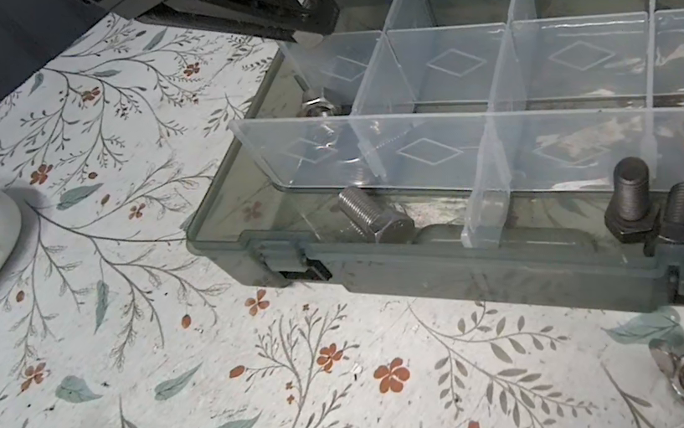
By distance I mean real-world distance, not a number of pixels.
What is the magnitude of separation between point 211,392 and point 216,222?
0.079 meters

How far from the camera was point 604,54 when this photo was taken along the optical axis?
0.259m

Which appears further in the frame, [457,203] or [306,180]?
[306,180]

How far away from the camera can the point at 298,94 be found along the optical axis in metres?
0.365

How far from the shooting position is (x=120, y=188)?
436 millimetres

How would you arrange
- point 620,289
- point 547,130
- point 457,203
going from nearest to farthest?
point 620,289
point 547,130
point 457,203

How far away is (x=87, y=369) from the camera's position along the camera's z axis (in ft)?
1.164

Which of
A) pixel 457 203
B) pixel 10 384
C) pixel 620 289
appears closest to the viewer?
pixel 620 289

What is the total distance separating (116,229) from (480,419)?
271 mm

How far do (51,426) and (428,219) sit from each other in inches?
8.54

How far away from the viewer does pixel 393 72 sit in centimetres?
32.8

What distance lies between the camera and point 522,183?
0.280 m

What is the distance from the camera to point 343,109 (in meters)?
0.364

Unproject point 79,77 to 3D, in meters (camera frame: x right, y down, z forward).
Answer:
(-0.206, -0.107, 0.544)

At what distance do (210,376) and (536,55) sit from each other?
0.746ft

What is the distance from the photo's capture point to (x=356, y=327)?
11.58 inches

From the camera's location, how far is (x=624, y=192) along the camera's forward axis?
0.227 m

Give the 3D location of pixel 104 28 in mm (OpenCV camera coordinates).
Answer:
(-201, -156, 581)

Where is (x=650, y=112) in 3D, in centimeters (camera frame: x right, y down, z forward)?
(13.0, -4.0, 21.4)

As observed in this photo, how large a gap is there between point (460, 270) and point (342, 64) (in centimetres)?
15.5

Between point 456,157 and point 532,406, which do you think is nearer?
point 532,406

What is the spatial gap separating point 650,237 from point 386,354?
0.137m

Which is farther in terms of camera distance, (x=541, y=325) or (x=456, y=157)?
(x=456, y=157)
